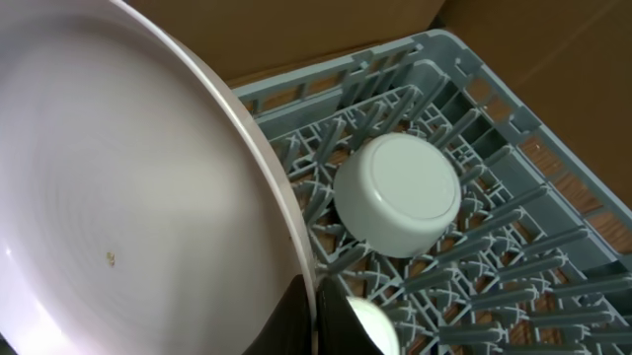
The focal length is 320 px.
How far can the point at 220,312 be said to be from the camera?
121 mm

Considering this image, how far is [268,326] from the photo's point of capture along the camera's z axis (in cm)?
6.4

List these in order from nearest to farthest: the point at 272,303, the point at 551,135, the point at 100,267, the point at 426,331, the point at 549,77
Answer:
1. the point at 272,303
2. the point at 100,267
3. the point at 426,331
4. the point at 551,135
5. the point at 549,77

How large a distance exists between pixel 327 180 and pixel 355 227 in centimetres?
7.3

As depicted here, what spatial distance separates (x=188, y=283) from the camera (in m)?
0.123

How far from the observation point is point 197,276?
0.121 meters

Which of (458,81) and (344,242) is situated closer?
(344,242)

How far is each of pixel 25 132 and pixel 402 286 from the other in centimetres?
29.6

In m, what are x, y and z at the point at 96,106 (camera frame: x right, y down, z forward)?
(-0.076, -0.025, 0.111)

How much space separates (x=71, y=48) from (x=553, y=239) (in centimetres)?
43.2

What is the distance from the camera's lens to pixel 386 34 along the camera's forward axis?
49.7 centimetres

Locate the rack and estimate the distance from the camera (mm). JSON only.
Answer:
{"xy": [513, 148], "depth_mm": 372}

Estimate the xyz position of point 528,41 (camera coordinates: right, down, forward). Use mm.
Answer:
(325, -203, 479)

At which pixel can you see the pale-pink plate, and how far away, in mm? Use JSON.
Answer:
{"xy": [118, 197], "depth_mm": 120}

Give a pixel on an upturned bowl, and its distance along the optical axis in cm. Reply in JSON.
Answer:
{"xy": [401, 192], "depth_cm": 26.4}

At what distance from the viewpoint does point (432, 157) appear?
0.290m

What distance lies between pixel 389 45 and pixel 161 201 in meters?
0.307

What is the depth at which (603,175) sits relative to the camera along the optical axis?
0.471 meters

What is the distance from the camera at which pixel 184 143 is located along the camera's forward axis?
107mm

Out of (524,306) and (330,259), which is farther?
(524,306)
